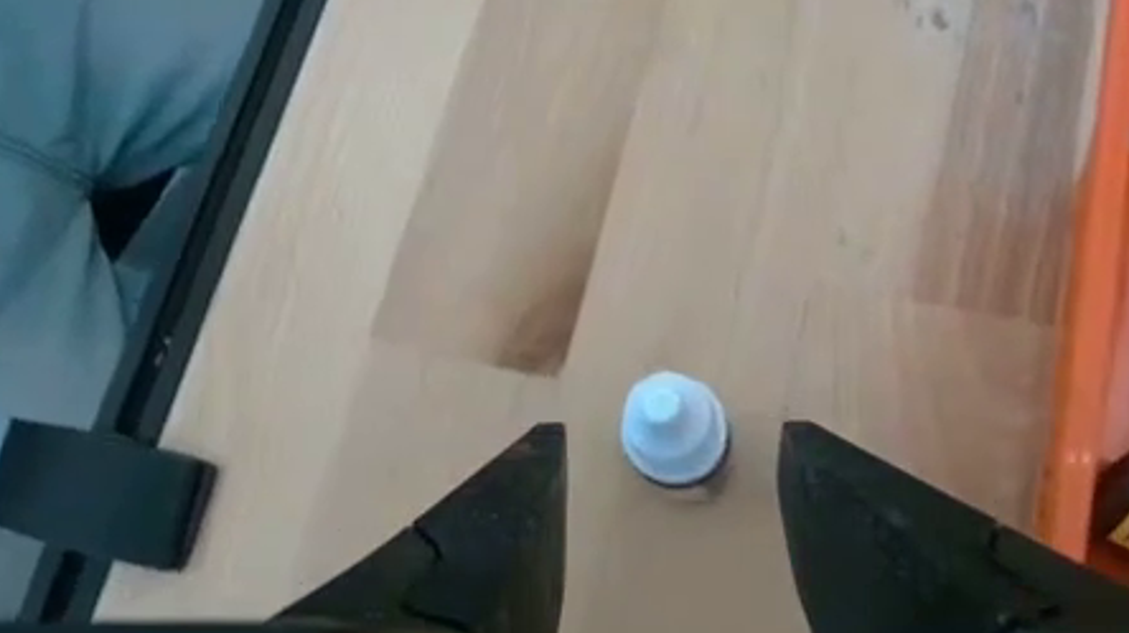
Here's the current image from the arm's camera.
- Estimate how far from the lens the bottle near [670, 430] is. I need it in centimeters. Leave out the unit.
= 13
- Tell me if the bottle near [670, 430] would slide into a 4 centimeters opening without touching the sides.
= Yes.
